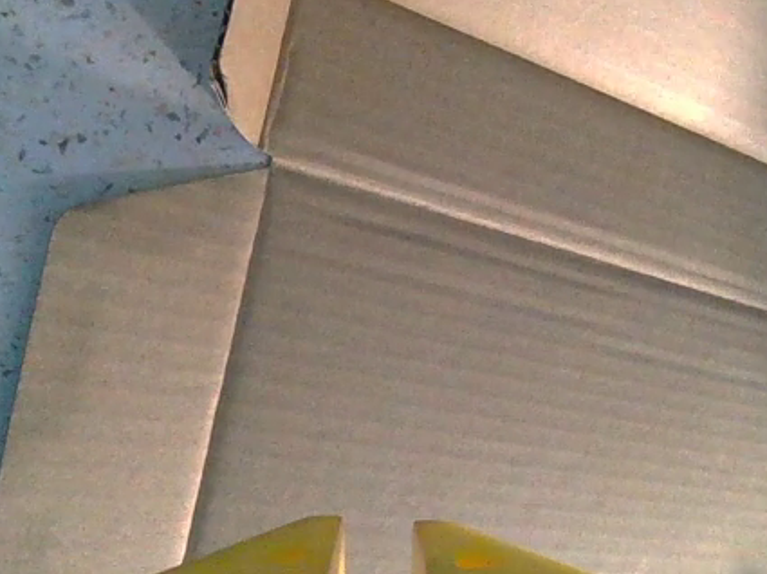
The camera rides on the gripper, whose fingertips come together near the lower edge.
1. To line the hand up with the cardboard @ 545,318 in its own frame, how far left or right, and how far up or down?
right: 5.2 centimeters, down: 3.2 centimeters
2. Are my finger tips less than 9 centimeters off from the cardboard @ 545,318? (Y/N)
N
